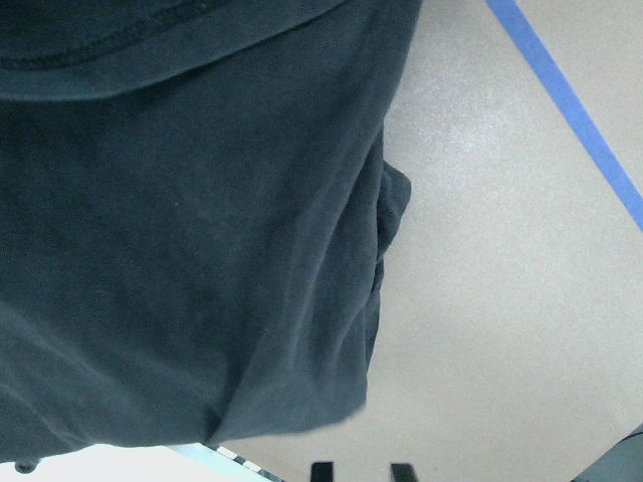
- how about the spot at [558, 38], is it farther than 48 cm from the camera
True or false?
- false
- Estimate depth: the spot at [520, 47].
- around 21.9 cm
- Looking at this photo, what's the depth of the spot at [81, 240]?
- around 20.0 cm
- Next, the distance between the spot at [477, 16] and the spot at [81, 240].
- around 20.3 cm
